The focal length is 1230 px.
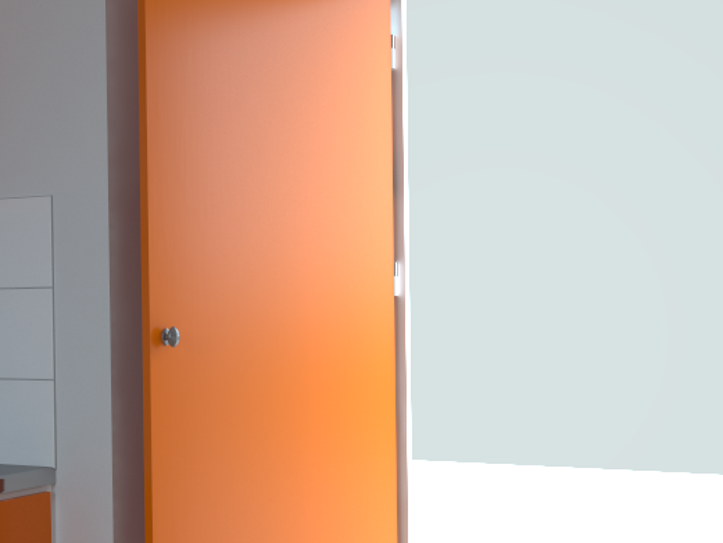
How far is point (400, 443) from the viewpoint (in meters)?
3.14

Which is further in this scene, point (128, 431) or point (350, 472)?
point (350, 472)

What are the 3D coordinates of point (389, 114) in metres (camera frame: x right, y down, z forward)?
(0.07, -0.40, 3.13)

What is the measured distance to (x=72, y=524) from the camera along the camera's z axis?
2507 millimetres

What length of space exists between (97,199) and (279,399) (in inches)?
23.5

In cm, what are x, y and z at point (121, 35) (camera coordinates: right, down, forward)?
(-48, -47, 252)

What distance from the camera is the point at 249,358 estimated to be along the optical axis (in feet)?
8.68

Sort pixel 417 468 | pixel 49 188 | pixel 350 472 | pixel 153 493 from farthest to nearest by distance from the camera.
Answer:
1. pixel 417 468
2. pixel 350 472
3. pixel 49 188
4. pixel 153 493

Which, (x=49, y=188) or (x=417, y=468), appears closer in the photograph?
(x=49, y=188)

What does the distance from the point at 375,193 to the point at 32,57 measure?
2.93 ft

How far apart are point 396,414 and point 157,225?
983 millimetres

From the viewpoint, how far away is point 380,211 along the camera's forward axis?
3.09m

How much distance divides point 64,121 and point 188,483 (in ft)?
2.52

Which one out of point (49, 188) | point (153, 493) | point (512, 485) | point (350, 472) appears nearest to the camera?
point (153, 493)

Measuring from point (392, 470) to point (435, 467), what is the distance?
14109 millimetres

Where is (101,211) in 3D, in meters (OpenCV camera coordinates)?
(-0.51, -0.12, 2.48)

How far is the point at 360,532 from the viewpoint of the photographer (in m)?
2.98

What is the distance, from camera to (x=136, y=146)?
8.38ft

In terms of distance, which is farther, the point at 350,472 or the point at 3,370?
the point at 350,472

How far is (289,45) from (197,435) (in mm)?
902

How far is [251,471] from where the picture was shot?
8.67 ft

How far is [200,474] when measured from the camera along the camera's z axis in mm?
2508

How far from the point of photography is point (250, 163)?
2669 millimetres
